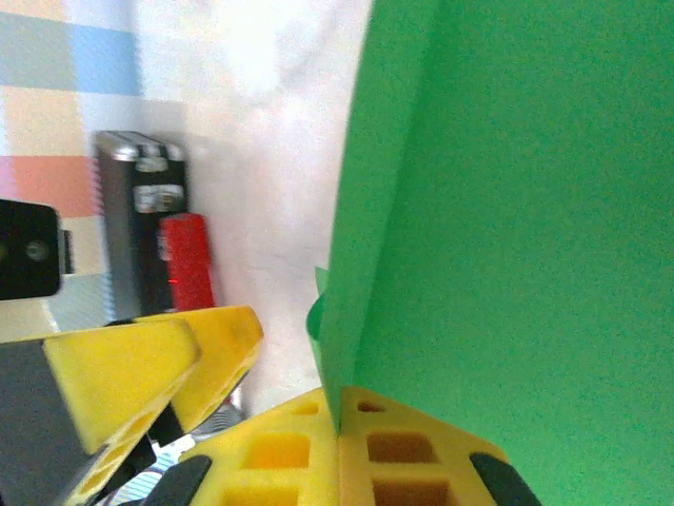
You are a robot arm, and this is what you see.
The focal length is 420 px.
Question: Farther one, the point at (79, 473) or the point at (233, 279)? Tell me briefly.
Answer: My answer is the point at (233, 279).

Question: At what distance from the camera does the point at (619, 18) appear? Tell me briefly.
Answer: That's 113 mm.

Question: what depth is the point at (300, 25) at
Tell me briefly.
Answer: The depth is 233 mm.

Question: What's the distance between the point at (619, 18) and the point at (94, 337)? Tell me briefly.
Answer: Best guess: 173 mm.

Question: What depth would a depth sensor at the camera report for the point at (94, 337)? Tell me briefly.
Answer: 119 mm from the camera.

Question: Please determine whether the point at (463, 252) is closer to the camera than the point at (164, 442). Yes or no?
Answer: Yes

